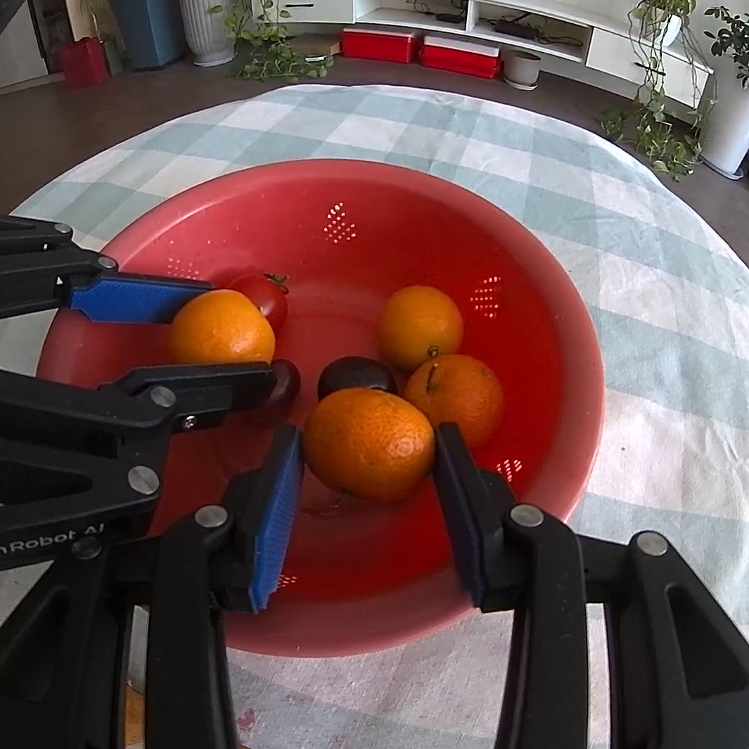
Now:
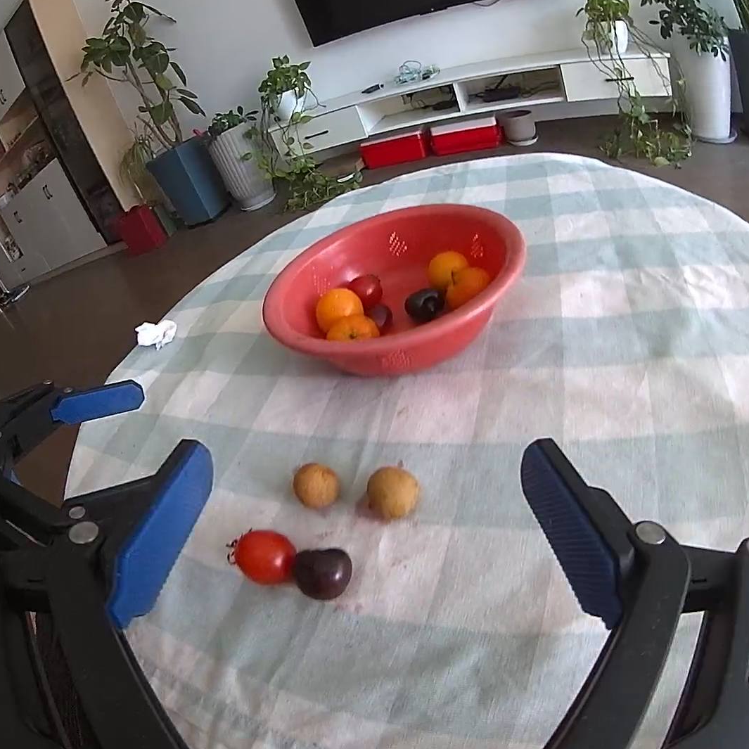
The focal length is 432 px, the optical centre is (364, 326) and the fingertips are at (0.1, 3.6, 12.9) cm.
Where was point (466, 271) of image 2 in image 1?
[460, 361]
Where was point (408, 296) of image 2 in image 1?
[335, 360]
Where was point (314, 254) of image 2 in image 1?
[192, 208]
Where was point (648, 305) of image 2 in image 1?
[704, 501]
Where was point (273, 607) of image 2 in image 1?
out of view
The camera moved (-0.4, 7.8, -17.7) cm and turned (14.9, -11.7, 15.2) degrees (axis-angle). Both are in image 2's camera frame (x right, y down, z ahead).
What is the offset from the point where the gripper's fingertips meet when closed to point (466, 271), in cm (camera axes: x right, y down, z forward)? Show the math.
In image 1: (460, 361)
Lens distortion: small
With the camera's turn undone = (460, 361) rotated by (-14.9, 11.7, -15.2) degrees = (588, 442)
Parallax in y = 442 - 271 = 171 px
Pixels from centre = 442 - 326 = 116 px
Depth = (focal length * move down - pixels from centre * move ahead) / parallax = (432 * 7.8 - 116 * (-17.7)) / 171 = (3369.6 - (-2053.2)) / 171 = 5422.8 / 171 = 31.7 cm
Right of the camera ~ 7.7 cm
Down from the camera ~ -4.2 cm
From the fingertips = (right, down, depth) - fingertips = (7.7, -4.2, 31.7) - (0.1, 3.6, 12.9) = (7.6, -7.8, 18.8) cm
Between the fingers? no
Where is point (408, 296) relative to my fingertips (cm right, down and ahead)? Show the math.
In image 1: (335, 360)
Lens distortion: small
With the camera's turn undone = (335, 360) rotated by (-14.9, 11.7, -15.2) degrees = (450, 473)
Parallax in y = 473 - 296 = 177 px
Pixels from centre = 473 - 326 = 147 px
Depth = (focal length * move down - pixels from centre * move ahead) / parallax = (432 * 7.8 - 147 * (-17.7)) / 177 = (3369.6 - (-2601.9)) / 177 = 5971.5 / 177 = 33.7 cm
Right of the camera = (x - centre x) * depth / focal length = (408 - 364) * 33.7 / 432 = 3.4 cm
Down from the camera = (y - centre y) * depth / focal length = (296 - 326) * 33.7 / 432 = -2.3 cm
From the fingertips = (right, down, depth) - fingertips = (3.4, -2.3, 33.7) - (0.1, 3.6, 12.9) = (3.3, -5.9, 20.8) cm
Between the fingers? no
